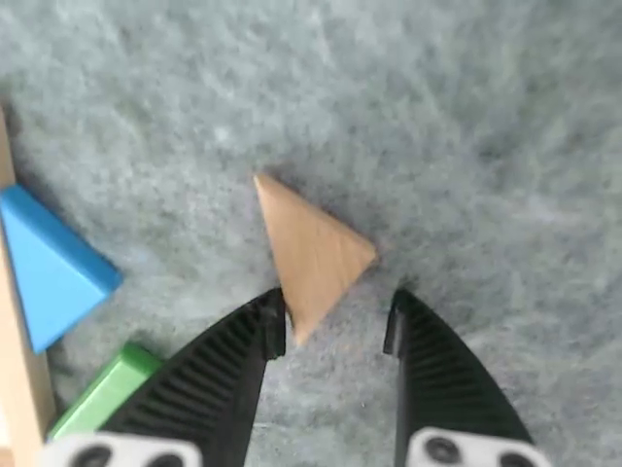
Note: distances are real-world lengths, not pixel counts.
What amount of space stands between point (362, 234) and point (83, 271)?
70 mm

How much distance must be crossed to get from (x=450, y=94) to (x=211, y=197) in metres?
0.060

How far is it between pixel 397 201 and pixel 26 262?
0.091 meters

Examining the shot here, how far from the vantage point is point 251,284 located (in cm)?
11.8

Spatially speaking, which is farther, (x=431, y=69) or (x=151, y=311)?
(x=151, y=311)

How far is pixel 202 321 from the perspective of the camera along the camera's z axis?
123 mm

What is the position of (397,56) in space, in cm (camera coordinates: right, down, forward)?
(1.9, -3.6, 9.3)

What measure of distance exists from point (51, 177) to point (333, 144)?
0.069m

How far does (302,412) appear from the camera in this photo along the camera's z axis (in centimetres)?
13.5

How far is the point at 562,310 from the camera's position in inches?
4.53

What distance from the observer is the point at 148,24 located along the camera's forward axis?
93 mm

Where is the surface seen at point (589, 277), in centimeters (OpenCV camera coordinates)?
(7.1, 1.2, 11.1)

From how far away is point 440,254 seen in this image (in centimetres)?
11.1

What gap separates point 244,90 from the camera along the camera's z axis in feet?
0.321

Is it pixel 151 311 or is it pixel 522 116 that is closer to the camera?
pixel 522 116

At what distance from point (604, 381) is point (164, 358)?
0.125 metres

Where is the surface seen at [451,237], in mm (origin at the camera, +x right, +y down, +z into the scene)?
(36, 2, 109)

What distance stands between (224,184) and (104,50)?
0.038m

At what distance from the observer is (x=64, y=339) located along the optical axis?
5.05 inches

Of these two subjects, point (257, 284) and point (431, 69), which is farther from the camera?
point (257, 284)

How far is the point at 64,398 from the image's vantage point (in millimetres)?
135
